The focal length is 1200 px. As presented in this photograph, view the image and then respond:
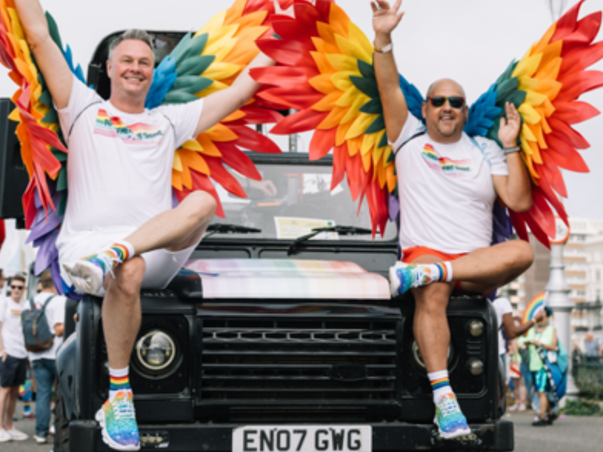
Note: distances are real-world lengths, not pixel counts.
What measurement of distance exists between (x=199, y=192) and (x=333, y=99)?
3.34ft

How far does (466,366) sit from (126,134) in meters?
1.96

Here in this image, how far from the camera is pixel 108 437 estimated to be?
509 cm

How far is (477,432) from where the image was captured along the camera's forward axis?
211 inches

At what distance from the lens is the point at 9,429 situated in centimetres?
1377

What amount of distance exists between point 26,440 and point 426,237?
890 cm

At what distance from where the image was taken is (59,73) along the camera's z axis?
5785mm

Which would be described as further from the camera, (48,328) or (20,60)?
(48,328)

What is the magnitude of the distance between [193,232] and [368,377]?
1.02m

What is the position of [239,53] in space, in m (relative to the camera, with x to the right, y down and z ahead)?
(-0.33, -0.92, 6.40)

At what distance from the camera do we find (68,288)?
5.73 meters

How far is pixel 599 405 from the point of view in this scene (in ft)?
63.6

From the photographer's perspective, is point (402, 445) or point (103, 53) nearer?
point (402, 445)

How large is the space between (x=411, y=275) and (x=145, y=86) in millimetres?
1631

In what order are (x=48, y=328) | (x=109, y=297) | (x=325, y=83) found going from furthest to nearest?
(x=48, y=328) → (x=325, y=83) → (x=109, y=297)

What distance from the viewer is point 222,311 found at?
5311 millimetres

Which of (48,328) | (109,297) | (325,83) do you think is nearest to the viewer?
(109,297)

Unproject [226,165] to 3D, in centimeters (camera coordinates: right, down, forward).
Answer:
(-40, -33, 650)

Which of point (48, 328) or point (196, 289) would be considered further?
point (48, 328)

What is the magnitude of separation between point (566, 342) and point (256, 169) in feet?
44.5

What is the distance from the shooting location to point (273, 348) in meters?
5.33

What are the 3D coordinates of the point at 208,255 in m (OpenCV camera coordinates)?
(-0.51, 0.16, 6.55)

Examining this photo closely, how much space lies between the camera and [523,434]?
1458 cm
